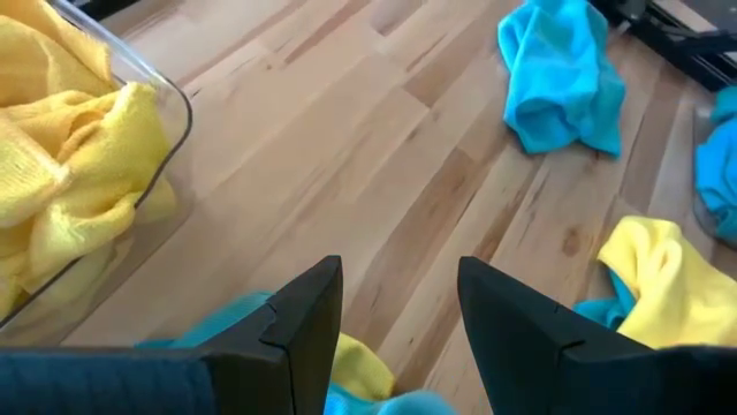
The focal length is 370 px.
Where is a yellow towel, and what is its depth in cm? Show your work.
Pixel: (362, 374)
Edges: (348, 391), (373, 352)
Apparent size = √((373 - 348)² + (391 - 352)²) = 46 px
Real size ≈ 3.1 cm
Distance from the camera = focal length × real size / apparent size = 370 × 3.1 / 46 = 24.9 cm
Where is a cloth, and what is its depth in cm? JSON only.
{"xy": [567, 85], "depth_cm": 41.6}
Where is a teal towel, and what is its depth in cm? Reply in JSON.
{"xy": [607, 310], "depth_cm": 34.2}
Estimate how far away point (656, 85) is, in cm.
52.8
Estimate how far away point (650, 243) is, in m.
0.346
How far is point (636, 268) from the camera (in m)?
0.343
